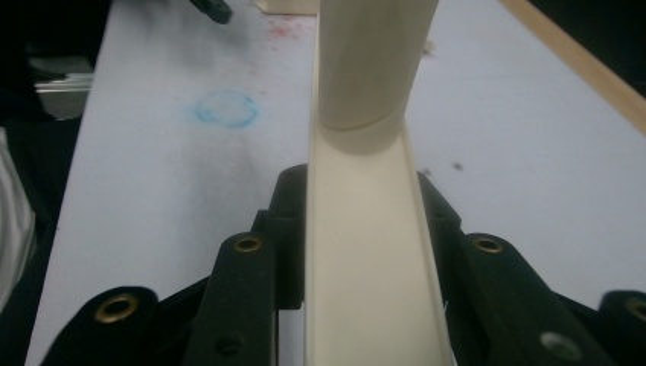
(1) the camera and the surface at (127,16) less than 600 millimetres apart? Yes or no?
Solution: Yes.
(2) Which one is closer to the lens, the surface at (558,287) or the surface at (98,119), in this image?
Solution: surface at (558,287)
(3) Can you measure the surface at (113,72) to the surface at (558,287) (mm)? No need to be exact. Just the number.
Solution: 375
